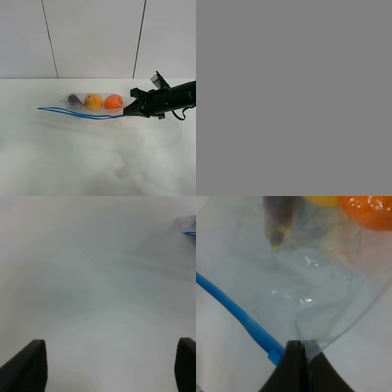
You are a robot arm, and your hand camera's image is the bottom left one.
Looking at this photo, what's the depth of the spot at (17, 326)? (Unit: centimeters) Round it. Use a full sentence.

The spot at (17, 326) lies at roughly 31 cm from the camera.

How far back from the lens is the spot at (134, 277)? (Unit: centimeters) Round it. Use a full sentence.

Looking through the camera, the spot at (134, 277) is about 37 cm away.

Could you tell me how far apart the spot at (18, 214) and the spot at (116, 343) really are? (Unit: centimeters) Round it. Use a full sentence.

A string stretched from the spot at (18, 214) to the spot at (116, 343) would measure 31 cm.

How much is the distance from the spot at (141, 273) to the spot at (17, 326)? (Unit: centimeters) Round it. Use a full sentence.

The 3D distance between the spot at (141, 273) and the spot at (17, 326) comes to 19 cm.

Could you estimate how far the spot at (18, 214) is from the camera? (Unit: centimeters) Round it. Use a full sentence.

The camera is separated from the spot at (18, 214) by 45 cm.

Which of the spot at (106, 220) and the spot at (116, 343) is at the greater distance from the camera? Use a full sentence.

Checking the spot at (106, 220) against the spot at (116, 343), the farther from the camera turns out to be the spot at (106, 220).

